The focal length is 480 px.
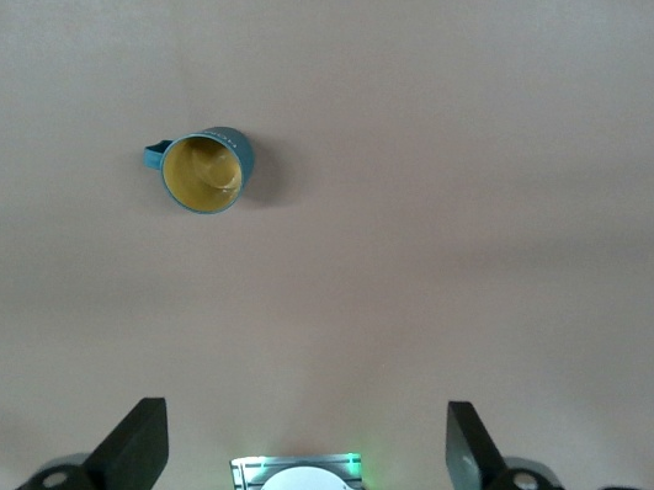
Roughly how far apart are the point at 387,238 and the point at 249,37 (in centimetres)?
28.3

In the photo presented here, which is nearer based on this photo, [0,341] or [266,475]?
[0,341]

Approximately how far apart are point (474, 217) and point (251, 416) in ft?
1.39

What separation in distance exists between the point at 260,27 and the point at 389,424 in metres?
0.56

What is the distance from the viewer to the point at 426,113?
54.4 centimetres

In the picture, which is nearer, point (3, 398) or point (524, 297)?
point (524, 297)

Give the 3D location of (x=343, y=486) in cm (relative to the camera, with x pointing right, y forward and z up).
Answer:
(2.5, 71.9, -36.5)

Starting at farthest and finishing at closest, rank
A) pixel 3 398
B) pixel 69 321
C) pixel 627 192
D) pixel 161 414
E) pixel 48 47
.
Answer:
pixel 3 398
pixel 69 321
pixel 627 192
pixel 48 47
pixel 161 414

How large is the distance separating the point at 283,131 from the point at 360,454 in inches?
19.26

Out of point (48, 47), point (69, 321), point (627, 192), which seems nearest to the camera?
point (48, 47)

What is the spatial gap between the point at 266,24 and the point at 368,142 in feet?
0.56

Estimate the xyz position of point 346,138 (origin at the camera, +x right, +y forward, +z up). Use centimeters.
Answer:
(2.3, 55.7, 12.5)

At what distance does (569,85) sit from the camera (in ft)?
1.74

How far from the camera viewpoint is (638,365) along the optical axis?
0.66 metres

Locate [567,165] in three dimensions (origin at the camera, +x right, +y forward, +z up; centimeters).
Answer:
(29.0, 56.1, 9.6)

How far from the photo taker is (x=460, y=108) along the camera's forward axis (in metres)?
0.54

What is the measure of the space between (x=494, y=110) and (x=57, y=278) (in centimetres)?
58.5

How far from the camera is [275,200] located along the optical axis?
58.5 cm

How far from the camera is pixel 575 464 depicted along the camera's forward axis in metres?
0.72

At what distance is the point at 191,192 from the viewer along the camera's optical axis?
1.717 feet

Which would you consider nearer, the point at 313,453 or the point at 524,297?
the point at 524,297

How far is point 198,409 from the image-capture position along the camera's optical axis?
2.278 feet

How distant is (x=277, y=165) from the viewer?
57.0 cm
